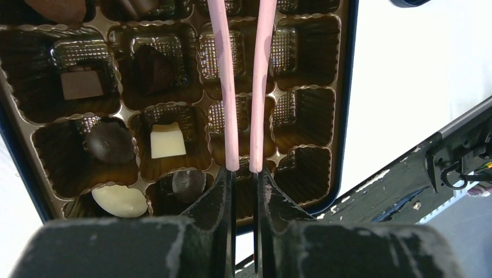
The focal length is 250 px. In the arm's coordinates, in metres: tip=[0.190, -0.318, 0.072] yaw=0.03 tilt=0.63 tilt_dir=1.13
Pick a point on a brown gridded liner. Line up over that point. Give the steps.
Brown gridded liner: pixel (42, 48)
Where the gripper would land: (223, 139)
Offset right in the picture ~ -0.101 m
Offset up in the picture ~ 0.070 m
Picture right, in the arm's axes = (cos(yaw), sin(yaw)) = (cos(0.03), sin(0.03)) = (1.000, 0.030)
Picture up, in the arm's axes = (-sin(yaw), cos(yaw)) = (-0.030, 1.000)
Move = offset right * picture right + offset up * picture up = -0.101 * (1.000, 0.030) + 0.070 * (-0.030, 1.000) = (-0.103, 0.067) m
New position = tip + move = (0.190, -0.318) + (-0.103, 0.067) = (0.087, -0.251) m
Length of the move = sqrt((-0.103)**2 + 0.067**2) = 0.123 m
Lined up before moving (within 0.02 m)? 0.123 >= 0.02, so no
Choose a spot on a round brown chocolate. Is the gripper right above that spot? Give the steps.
Round brown chocolate: pixel (108, 138)
Where the gripper would land: (223, 139)
Offset right in the picture ~ -0.079 m
Offset up in the picture ~ 0.016 m
Picture right, in the arm's axes = (cos(yaw), sin(yaw)) = (cos(0.03), sin(0.03)) = (1.000, 0.030)
Picture up, in the arm's axes = (-sin(yaw), cos(yaw)) = (-0.030, 1.000)
Move = offset right * picture right + offset up * picture up = -0.079 * (1.000, 0.030) + 0.016 * (-0.030, 1.000) = (-0.079, 0.014) m
New position = tip + move = (0.190, -0.318) + (-0.079, 0.014) = (0.111, -0.304) m
Length of the move = sqrt((-0.079)**2 + 0.014**2) = 0.080 m
Lined up (within 0.02 m)? 0.080 >= 0.02, so no
